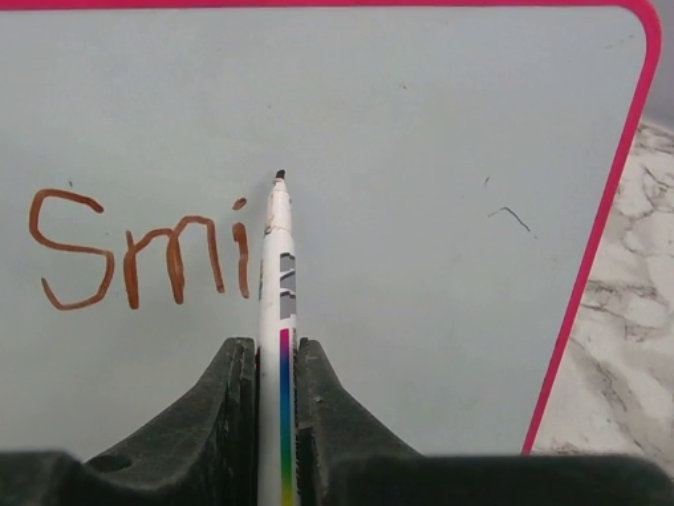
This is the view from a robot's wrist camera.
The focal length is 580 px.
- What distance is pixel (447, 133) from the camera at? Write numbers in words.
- Two hundred twenty millimetres.
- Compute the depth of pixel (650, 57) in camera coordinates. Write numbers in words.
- Two hundred twenty-eight millimetres.
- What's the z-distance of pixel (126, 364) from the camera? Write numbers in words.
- Two hundred twenty-eight millimetres.
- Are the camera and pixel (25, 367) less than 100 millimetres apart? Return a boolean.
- False
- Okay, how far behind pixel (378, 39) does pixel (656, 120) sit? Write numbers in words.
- Four hundred twelve millimetres.
